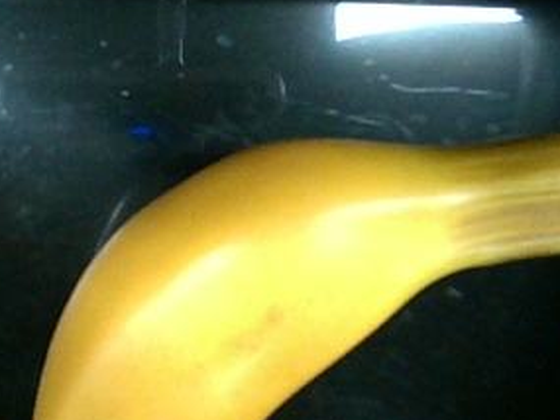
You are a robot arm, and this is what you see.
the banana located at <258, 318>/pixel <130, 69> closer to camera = the banana located at <258, 318>
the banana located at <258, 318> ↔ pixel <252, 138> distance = 0.053 metres
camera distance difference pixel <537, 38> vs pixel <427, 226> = 0.042 metres
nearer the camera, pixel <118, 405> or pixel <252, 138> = pixel <118, 405>
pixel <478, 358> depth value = 0.175 metres
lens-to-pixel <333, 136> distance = 0.162 metres
